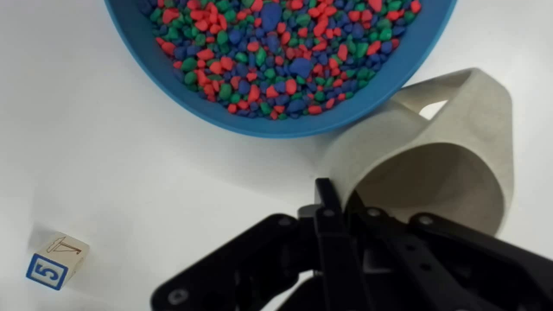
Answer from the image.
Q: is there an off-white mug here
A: yes
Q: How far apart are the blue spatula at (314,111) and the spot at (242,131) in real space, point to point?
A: blue spatula not visible
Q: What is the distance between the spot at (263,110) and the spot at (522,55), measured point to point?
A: about 19.6 cm
